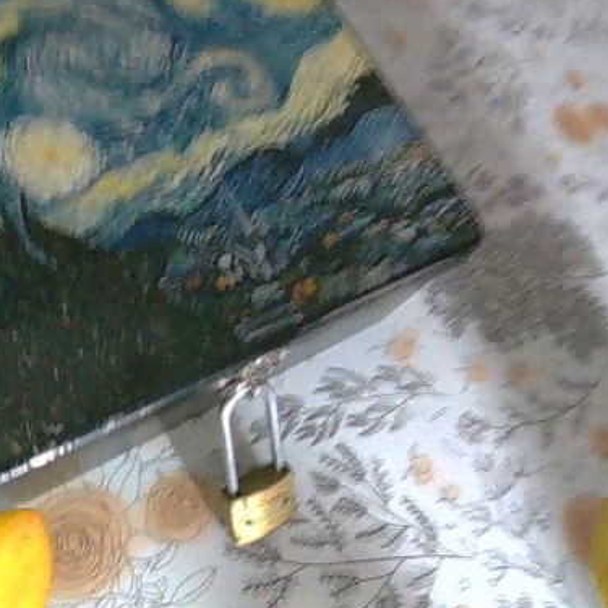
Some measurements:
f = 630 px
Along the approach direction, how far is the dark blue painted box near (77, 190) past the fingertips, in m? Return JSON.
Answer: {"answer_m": 0.132}
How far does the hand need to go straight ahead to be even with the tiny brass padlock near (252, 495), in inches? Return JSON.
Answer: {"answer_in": 4.7}
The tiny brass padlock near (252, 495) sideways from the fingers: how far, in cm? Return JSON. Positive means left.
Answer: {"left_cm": 2.4}
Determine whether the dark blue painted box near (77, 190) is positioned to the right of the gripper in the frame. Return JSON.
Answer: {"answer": false}
